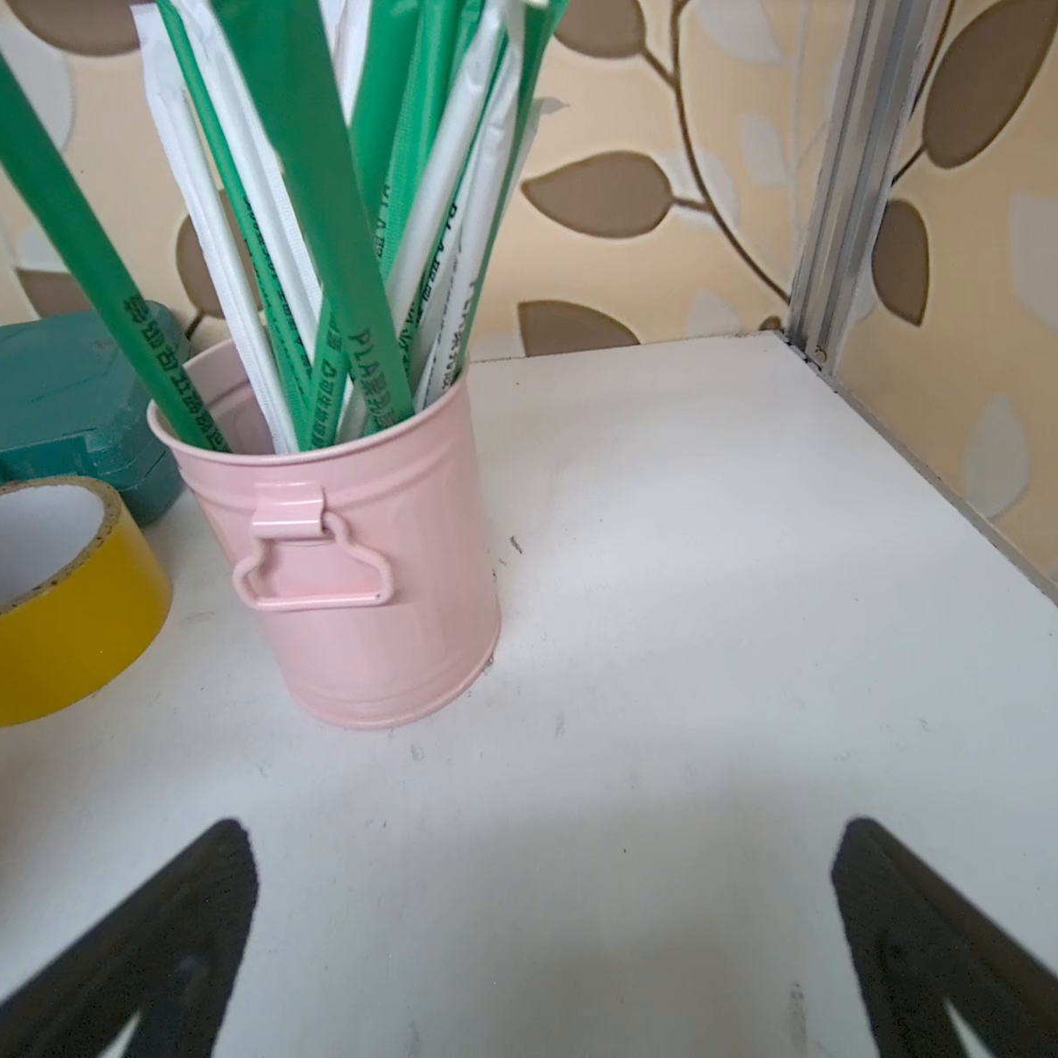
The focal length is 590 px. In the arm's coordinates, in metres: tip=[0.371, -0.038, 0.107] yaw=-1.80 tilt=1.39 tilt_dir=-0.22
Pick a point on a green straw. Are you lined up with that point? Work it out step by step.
Green straw: at (147, 358)
Going straight down, the gripper lands at: (563, 1046)
Error right in the image: about -0.095 m
Error up in the image: about 0.090 m
Image right, in the arm's axes = (cos(yaw), sin(yaw)) = (cos(-1.80), sin(-1.80)) = (-0.227, -0.974)
Image up, in the arm's axes = (-sin(yaw), cos(yaw)) = (0.974, -0.227)
Move = error right * image right + error up * image up = -0.095 * (-0.227, -0.974) + 0.090 * (0.974, -0.227) = (0.109, 0.072) m
New position = tip + move = (0.371, -0.038) + (0.109, 0.072) = (0.480, 0.034) m
Distance to move = sqrt(0.109^2 + 0.072^2) = 0.131 m
Lined up (within 0.02 m)? 0.131 >= 0.02, so no
